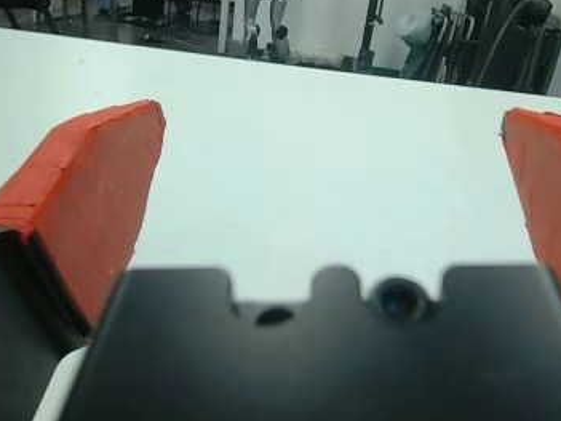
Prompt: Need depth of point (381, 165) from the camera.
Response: 36.1 cm.

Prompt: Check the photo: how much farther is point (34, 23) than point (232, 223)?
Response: 225.0 cm.

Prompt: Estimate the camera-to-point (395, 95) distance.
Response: 54.5 cm.

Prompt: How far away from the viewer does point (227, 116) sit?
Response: 42.7 cm.

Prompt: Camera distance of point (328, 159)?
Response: 36.2 cm.

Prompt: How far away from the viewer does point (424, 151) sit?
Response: 39.6 cm.

